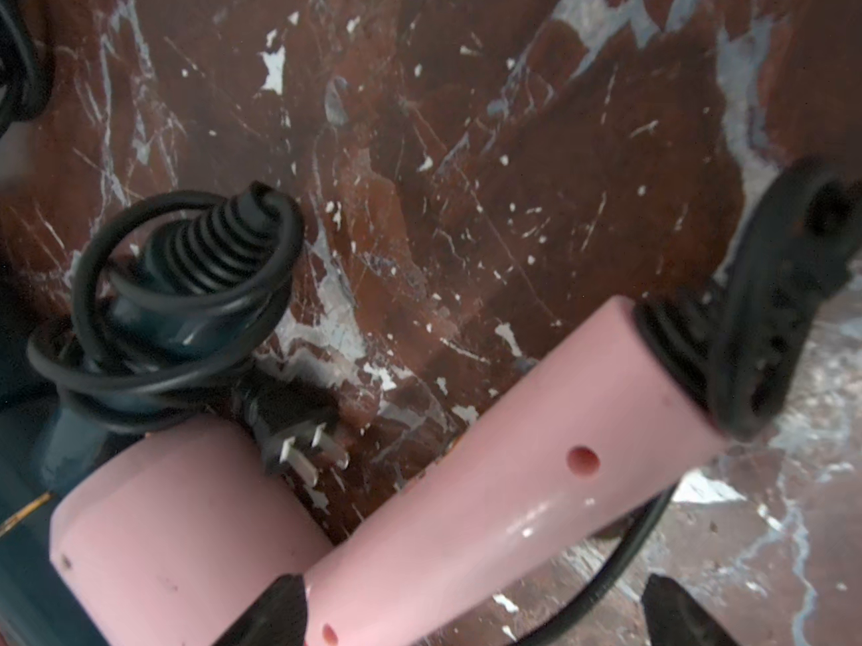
I need the offset from my fingertips to the plug along my own left/right, up/down and forward/back axes. Measure in centimetres. Reply in plain English.
=> From the current fingertip position, the plug is reached by moving 6.3 cm left, 0.0 cm up and 6.3 cm forward.
